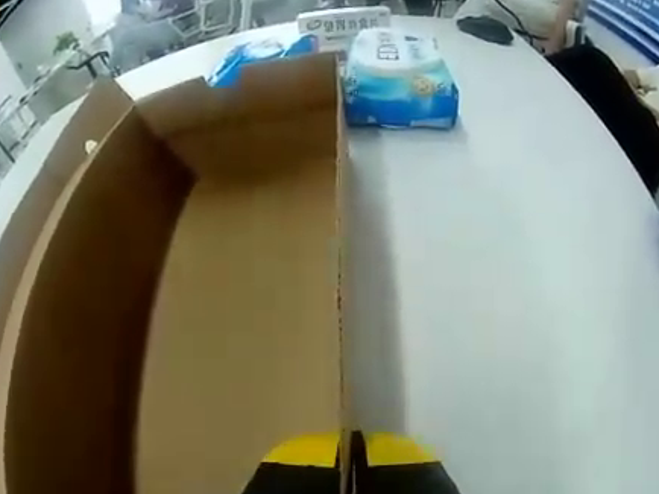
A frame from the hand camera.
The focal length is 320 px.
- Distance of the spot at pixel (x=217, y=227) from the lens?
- 0.223 m
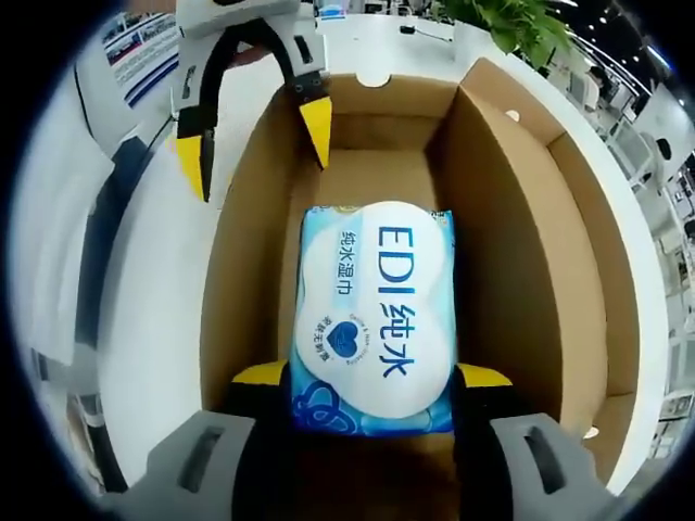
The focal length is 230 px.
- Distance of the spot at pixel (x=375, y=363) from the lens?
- 0.092 m
